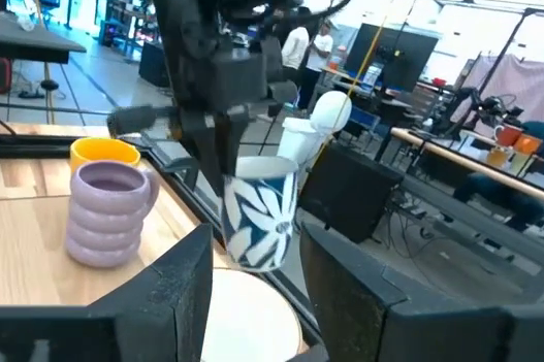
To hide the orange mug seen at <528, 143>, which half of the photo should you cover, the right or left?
right
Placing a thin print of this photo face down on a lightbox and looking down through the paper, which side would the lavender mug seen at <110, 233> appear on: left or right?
right
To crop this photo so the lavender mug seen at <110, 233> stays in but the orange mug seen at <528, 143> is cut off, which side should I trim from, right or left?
right
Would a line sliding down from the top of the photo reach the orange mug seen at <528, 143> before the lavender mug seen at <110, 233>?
yes
